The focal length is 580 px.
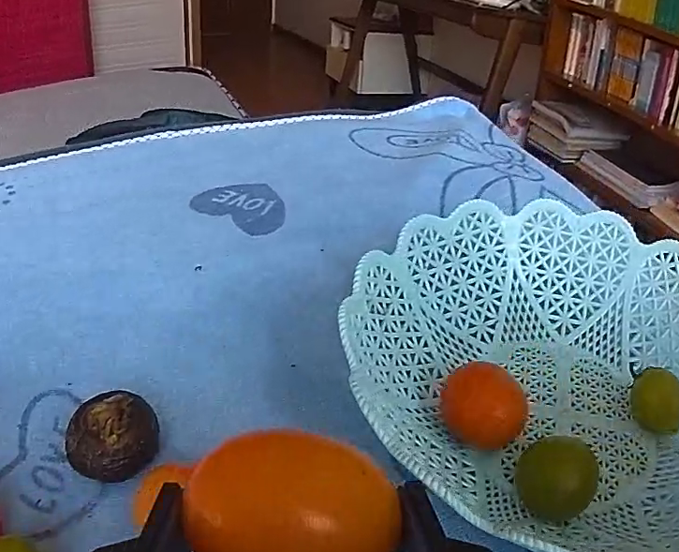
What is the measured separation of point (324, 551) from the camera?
0.315 ft

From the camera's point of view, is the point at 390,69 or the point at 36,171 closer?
the point at 36,171

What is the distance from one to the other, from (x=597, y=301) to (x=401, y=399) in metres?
0.137

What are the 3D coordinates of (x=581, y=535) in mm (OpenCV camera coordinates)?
(96, 97, 194)

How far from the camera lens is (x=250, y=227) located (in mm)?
375

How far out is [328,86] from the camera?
342.2 cm

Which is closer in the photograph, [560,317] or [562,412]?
[562,412]

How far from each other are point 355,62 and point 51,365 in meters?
2.746

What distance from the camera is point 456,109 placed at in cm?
60.0

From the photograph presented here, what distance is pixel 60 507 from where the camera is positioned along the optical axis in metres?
0.199

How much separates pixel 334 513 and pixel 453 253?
21.9cm

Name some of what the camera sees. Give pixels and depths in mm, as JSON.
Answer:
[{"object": "orange", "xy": [294, 511], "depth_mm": 96}, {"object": "cloth", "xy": [111, 275], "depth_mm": 325}]

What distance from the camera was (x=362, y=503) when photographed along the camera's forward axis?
103 millimetres

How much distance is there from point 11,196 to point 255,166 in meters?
0.199

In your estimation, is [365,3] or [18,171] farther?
[365,3]

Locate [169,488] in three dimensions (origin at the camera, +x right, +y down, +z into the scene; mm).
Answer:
(-33, 42, 105)

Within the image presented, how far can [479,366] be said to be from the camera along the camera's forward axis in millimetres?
238

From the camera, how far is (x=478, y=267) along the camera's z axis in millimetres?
306
